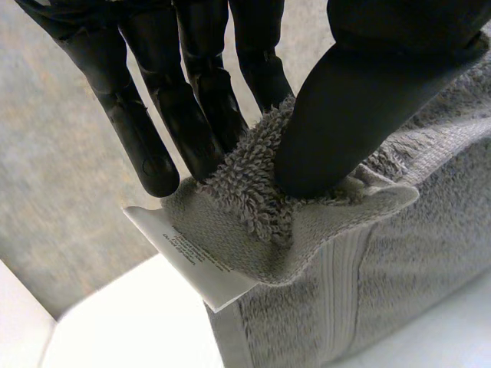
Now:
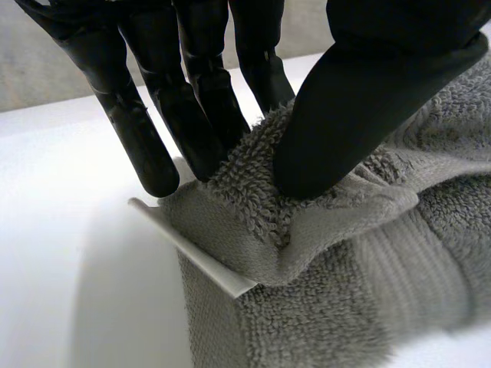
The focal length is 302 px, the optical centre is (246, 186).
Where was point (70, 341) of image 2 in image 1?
out of view
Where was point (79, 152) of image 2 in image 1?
[151, 332]
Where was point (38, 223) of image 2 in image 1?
out of view
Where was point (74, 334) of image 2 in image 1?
out of view
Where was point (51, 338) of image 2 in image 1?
out of view
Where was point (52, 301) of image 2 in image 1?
out of view
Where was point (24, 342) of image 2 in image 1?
out of view
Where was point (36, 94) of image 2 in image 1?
[101, 279]
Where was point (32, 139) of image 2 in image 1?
[114, 326]
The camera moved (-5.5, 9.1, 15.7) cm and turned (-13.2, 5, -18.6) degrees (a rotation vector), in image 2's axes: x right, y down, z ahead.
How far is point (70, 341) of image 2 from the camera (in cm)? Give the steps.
In image 1: out of view, so can't triangulate
Estimated depth ≈ 13.8 cm
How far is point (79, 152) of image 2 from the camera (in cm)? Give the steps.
In image 1: (151, 332)
Lens distortion: small
Corrected for the turn = (151, 332) rotated by (13.2, -5, 18.6) degrees = (99, 219)
Shift in y = 219 − 152 = 67 px
Pixels from centre = 219 − 186 = 33 px
Depth = (focal length × move down − pixels from centre × move ahead) ÷ shift = (302 × 9.1 − 33 × 15.7) ÷ 67 = (2748.2 − 518.1) ÷ 67 = 2230.1 ÷ 67 = 33.3 cm
